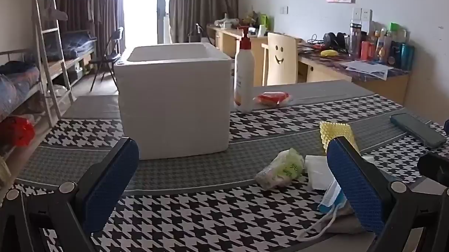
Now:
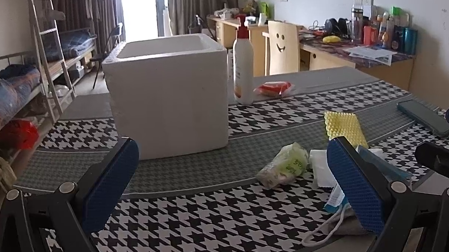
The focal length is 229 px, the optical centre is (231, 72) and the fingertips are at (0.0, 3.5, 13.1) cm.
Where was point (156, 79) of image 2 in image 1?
[165, 83]
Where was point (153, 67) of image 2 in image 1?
[161, 72]
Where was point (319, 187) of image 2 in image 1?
[313, 190]
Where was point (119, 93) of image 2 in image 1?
[127, 95]
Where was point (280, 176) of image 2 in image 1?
[278, 178]
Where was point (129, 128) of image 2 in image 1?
[134, 129]
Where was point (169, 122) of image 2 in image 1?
[173, 125]
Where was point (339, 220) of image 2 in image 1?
[331, 219]
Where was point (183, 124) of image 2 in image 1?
[186, 127]
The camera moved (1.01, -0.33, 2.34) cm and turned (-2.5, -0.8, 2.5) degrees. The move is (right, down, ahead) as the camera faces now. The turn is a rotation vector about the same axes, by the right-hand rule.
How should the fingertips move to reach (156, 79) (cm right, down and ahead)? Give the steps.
In image 1: (165, 83)
Lens distortion: small
Corrected for the turn = (165, 83) rotated by (2.5, 0.8, -2.5) degrees = (169, 76)
Shift in x = 169 - 156 = 13 px
Pixels from centre = 169 - 231 = -62 px
Depth = (focal length * move right - pixels from centre * move ahead) / shift = (229 * 1.01 - (-62) * 2.34) / 13 = (231.29 - (-145.08)) / 13 = 376.37 / 13 = 29.0 cm
Right of the camera: about -9.9 cm
Down from the camera: about 0.8 cm
From the fingertips = (right, down, depth) - fingertips = (-9.9, 0.8, 29.0) - (0.0, 3.5, 13.1) = (-9.9, -2.7, 15.9) cm
Between the fingers? no
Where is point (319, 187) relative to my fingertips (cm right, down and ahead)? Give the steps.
In image 1: (313, 190)
Lens distortion: noticeable, but triangulation still works here
Corrected for the turn = (313, 190) rotated by (2.5, 0.8, -2.5) degrees = (320, 175)
Shift in y = 175 - 187 = -12 px
Pixels from centre = 175 - 72 = 103 px
Depth = (focal length * move down - pixels from centre * move ahead) / shift = (229 * (-0.33) - 103 * 2.34) / (-12) = (-75.57 - 241.02) / (-12) = -316.59 / (-12) = 26.4 cm
Right of the camera: about 11.7 cm
Down from the camera: about 15.5 cm
From the fingertips = (right, down, depth) - fingertips = (11.7, 15.5, 26.4) - (0.0, 3.5, 13.1) = (11.7, 12.0, 13.3) cm
Between the fingers? no
